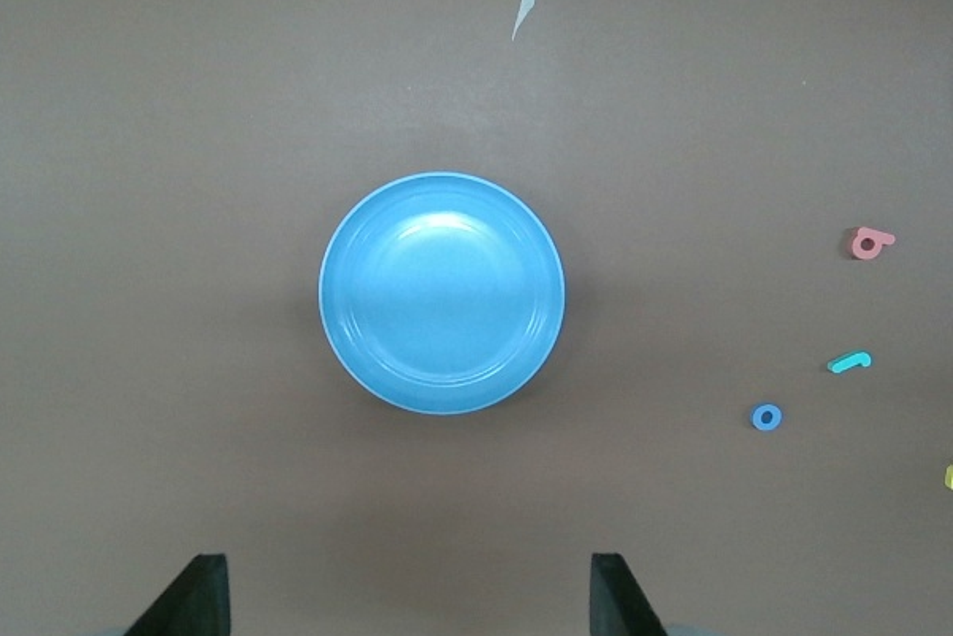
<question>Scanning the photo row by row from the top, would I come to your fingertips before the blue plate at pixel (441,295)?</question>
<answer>no</answer>
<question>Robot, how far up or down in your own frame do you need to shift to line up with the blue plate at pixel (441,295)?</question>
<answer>0.064 m up</answer>
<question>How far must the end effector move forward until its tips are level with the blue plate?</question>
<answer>0.357 m</answer>
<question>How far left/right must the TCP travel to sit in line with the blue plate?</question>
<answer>0.002 m to the right</answer>
